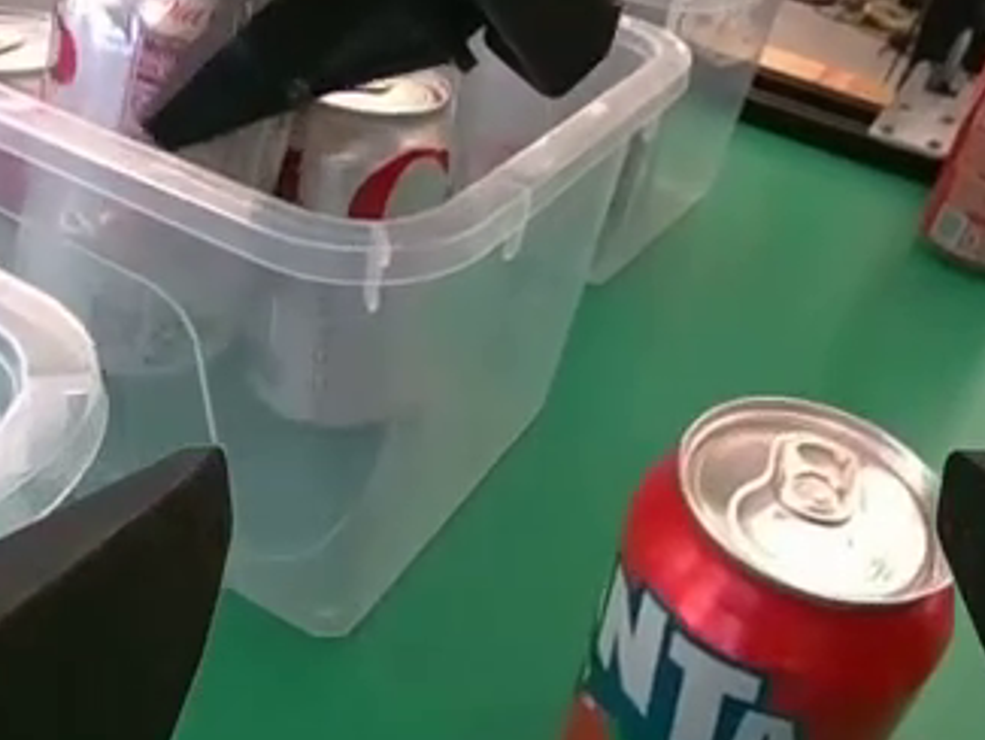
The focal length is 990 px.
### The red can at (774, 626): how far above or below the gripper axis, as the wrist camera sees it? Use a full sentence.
The vertical component of the red can at (774, 626)'s offset from the gripper axis, in the wrist image, is 5.1 centimeters down.

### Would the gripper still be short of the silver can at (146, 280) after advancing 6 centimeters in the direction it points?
Yep.

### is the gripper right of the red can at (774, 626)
Nope.

